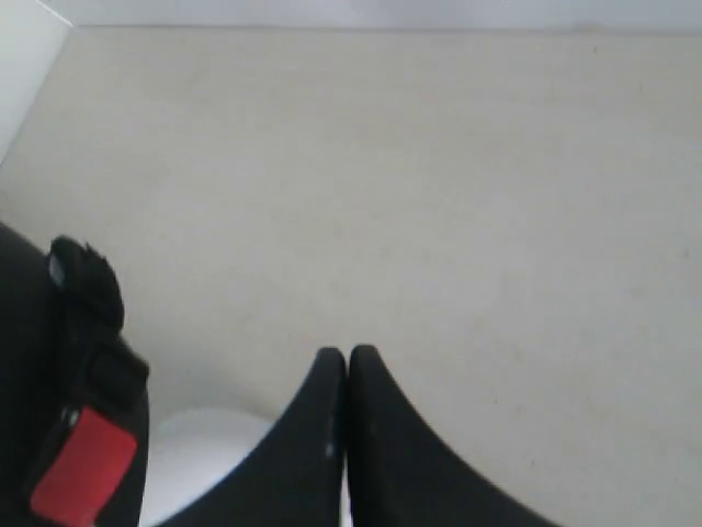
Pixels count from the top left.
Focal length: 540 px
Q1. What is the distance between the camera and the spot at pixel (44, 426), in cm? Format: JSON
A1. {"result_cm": 16.8}

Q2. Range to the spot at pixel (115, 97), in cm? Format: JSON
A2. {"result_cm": 76.1}

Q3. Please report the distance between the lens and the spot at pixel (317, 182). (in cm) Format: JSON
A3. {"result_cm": 49.5}

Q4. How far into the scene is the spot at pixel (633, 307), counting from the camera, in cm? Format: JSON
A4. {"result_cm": 32.3}

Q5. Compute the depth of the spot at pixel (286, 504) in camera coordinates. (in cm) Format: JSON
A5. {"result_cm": 6.3}

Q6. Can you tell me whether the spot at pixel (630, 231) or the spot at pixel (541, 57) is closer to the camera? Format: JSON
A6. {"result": "spot at pixel (630, 231)"}

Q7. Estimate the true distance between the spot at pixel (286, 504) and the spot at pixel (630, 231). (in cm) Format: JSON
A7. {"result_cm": 33.1}

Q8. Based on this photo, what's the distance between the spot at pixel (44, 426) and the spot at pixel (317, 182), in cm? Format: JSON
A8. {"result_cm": 35.0}

